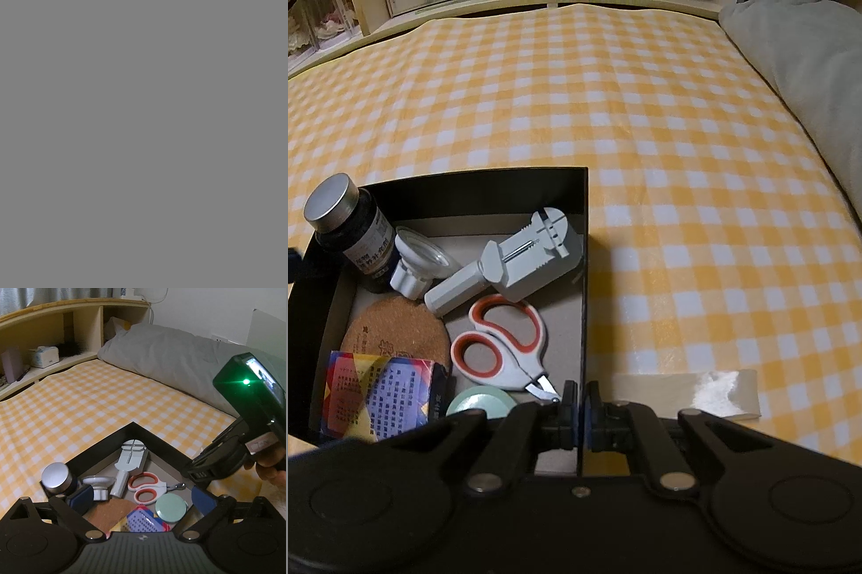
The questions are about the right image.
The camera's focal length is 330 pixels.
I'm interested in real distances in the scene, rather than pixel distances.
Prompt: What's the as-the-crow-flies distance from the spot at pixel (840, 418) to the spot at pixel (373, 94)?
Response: It comes to 63.0 centimetres.

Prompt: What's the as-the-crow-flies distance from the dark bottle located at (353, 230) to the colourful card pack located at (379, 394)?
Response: It comes to 10.3 centimetres.

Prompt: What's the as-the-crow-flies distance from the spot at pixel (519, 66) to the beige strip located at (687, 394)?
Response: It comes to 39.4 centimetres.

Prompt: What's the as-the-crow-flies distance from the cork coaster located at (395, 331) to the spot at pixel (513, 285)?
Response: It comes to 9.5 centimetres.

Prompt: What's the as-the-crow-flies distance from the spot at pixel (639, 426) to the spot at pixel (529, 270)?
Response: It comes to 13.4 centimetres.

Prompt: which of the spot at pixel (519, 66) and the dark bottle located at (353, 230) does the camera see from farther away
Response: The spot at pixel (519, 66) is the farther one.

